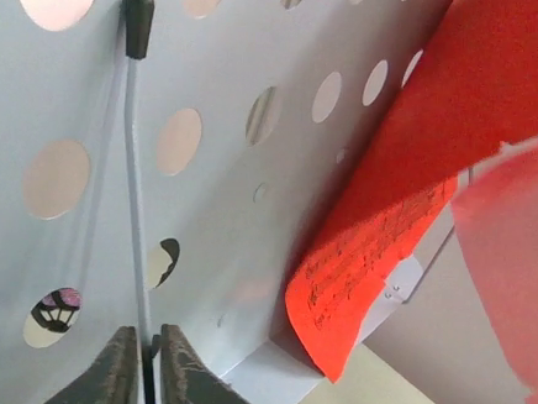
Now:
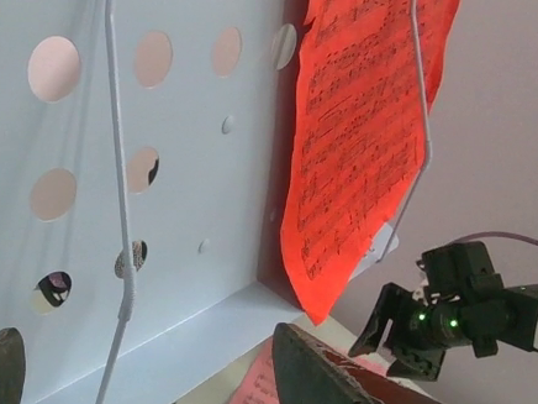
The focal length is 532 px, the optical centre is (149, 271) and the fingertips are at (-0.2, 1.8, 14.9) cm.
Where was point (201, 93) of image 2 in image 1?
[231, 168]
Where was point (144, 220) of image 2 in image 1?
[160, 314]
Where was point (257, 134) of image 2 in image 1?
[289, 198]
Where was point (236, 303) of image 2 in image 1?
[247, 366]
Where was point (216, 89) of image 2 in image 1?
[249, 159]
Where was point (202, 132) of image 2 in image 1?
[229, 210]
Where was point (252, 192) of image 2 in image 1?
[271, 254]
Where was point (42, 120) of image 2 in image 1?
[40, 239]
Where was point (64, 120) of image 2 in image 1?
[68, 234]
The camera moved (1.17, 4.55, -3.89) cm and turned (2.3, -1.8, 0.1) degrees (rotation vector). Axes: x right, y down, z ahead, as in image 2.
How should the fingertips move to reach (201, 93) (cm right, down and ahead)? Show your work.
Match in image 1: (231, 168)
Lens distortion: small
With the camera's turn undone = (231, 168) rotated by (-2.3, 1.8, -0.1) degrees = (247, 189)
Disparity in y = 189 - 93 = 96 px
Pixels from centre = 189 - 271 = -82 px
Depth = (focal length * move down - pixels from centre * move ahead) / disparity = (532 * 4.55 - (-82) * (-3.89)) / 96 = (2420.6 - 318.98) / 96 = 2101.62 / 96 = 21.9 cm
Right of the camera = (x - centre x) * depth / focal length = (201 - 149) * 21.9 / 532 = 2.1 cm
Down from the camera = (y - centre y) * depth / focal length = (93 - 271) * 21.9 / 532 = -7.3 cm
Offset = (right, down, depth) - fingertips = (2.1, -7.3, 21.9) - (-0.2, 1.8, 14.9) = (2.3, -9.1, 7.0) cm
Between the fingers? no
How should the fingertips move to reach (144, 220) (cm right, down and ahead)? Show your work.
Match in image 1: (160, 314)
Lens distortion: small
With the camera's turn undone = (160, 314) rotated by (-2.3, 1.8, -0.1) degrees = (177, 336)
Disparity in y = 336 - 220 = 116 px
Pixels from centre = 336 - 271 = 65 px
Depth = (focal length * move down - pixels from centre * move ahead) / disparity = (532 * 4.55 - 65 * (-3.89)) / 116 = (2420.6 - (-252.85)) / 116 = 2673.45 / 116 = 23.0 cm
Right of the camera = (x - centre x) * depth / focal length = (144 - 149) * 23.0 / 532 = -0.2 cm
Down from the camera = (y - centre y) * depth / focal length = (220 - 271) * 23.0 / 532 = -2.2 cm
Offset = (right, down, depth) - fingertips = (-0.2, -2.2, 23.0) - (-0.2, 1.8, 14.9) = (0.0, -4.0, 8.1) cm
Between the fingers? no
